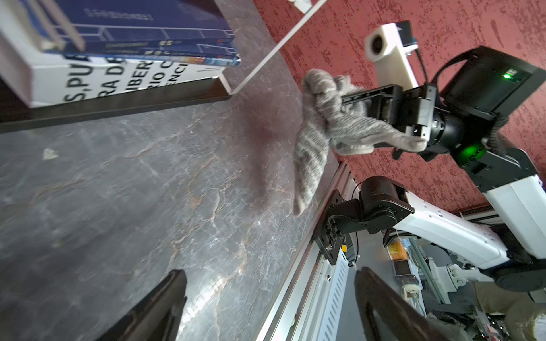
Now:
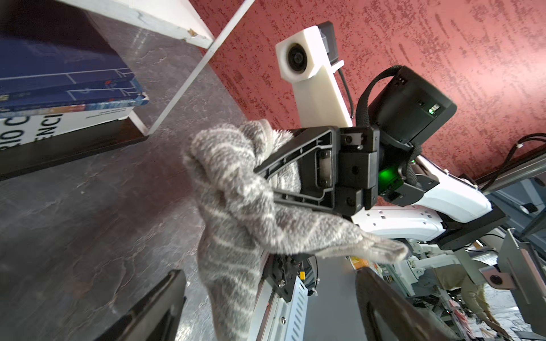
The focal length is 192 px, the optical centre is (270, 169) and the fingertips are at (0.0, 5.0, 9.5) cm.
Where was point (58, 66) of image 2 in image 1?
[193, 22]
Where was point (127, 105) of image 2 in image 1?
[226, 64]
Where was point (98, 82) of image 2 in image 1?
[214, 40]
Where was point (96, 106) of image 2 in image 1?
[209, 60]
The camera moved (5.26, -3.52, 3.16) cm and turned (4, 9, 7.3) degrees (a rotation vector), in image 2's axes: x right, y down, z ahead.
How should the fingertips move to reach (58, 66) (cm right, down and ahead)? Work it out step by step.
In image 1: (193, 22)
Lens distortion: small
With the camera's turn undone = (193, 22) rotated by (-4, -9, -7.3) degrees = (142, 44)
Disparity in x = 142 - 58 = 84 px
Pixels from centre = 142 - 270 = -128 px
Depth = (focal length × move right - pixels from centre × move ahead) / disparity = (192 × 5.26 - (-128) × 3.16) / 84 = (1009.92 - (-404.48)) / 84 = 1414.4 / 84 = 16.8 cm
Right of the camera ≈ -18.7 cm
Down from the camera ≈ -8.5 cm
Offset = (right, down, depth) - fingertips = (-18.7, -8.5, 16.8) - (0.0, 5.0, 9.5) = (-18.7, -13.5, 7.3) cm
Between the fingers? no
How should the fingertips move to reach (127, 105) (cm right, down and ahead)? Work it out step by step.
In image 1: (226, 64)
Lens distortion: small
With the camera's turn undone = (226, 64) rotated by (-4, -9, -7.3) degrees = (182, 84)
Disparity in x = 182 - 127 = 55 px
Pixels from centre = 182 - 270 = -88 px
Depth = (focal length × move right - pixels from centre × move ahead) / disparity = (192 × 5.26 - (-88) × 3.16) / 55 = (1009.92 - (-278.08)) / 55 = 1288 / 55 = 23.4 cm
Right of the camera ≈ -17.4 cm
Down from the camera ≈ -7.3 cm
Offset = (right, down, depth) - fingertips = (-17.4, -7.3, 23.4) - (0.0, 5.0, 9.5) = (-17.4, -12.3, 13.9) cm
Between the fingers? no
